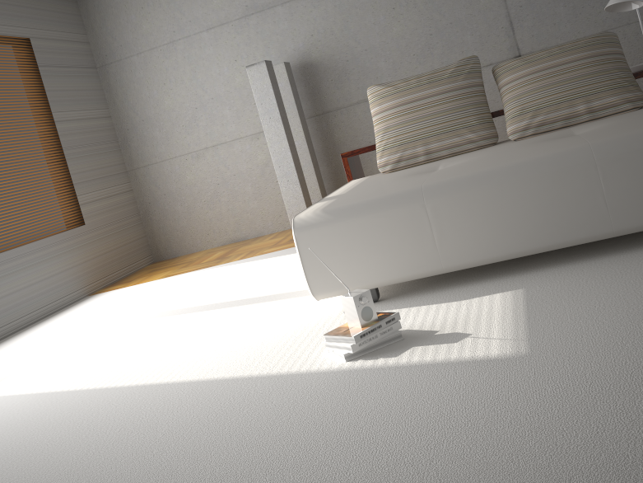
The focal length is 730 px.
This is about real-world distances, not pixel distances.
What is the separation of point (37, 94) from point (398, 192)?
517cm

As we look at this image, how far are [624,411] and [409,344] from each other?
1.08m

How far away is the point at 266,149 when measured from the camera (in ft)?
25.5

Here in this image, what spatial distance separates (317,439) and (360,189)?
7.04 feet

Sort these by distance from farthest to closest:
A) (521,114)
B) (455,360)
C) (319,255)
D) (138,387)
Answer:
(521,114) > (319,255) > (138,387) > (455,360)

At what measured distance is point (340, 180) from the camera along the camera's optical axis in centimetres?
763

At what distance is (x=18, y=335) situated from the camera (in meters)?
5.86

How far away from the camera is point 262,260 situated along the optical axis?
244 inches

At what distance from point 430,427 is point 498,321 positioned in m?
0.86

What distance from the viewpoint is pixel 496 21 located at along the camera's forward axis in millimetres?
6914

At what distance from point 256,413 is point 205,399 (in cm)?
39

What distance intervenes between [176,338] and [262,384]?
1.37 m

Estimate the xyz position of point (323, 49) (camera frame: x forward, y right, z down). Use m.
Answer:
(7.38, 0.03, -1.98)

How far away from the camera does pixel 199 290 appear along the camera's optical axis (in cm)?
556

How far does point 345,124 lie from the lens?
749cm

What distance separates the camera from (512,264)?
367cm

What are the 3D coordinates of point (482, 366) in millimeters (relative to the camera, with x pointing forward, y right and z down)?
(2466, 529, 408)

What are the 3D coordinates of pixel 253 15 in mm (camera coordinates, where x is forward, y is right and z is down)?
(7488, -721, -2382)

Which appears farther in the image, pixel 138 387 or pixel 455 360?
pixel 138 387

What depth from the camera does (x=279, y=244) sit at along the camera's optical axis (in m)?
6.89

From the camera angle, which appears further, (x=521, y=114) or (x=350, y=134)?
(x=350, y=134)

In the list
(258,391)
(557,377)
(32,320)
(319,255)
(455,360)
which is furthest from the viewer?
(32,320)

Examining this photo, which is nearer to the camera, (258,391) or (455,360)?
(455,360)
